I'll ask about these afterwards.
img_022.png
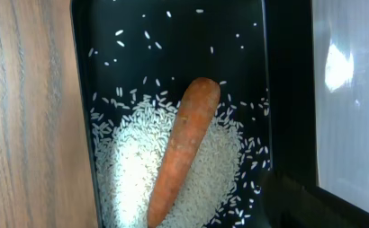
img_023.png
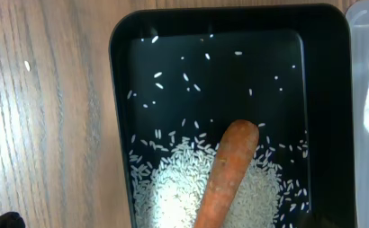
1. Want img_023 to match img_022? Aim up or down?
down
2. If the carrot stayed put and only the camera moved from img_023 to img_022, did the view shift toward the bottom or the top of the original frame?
the bottom
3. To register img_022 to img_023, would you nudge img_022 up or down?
down
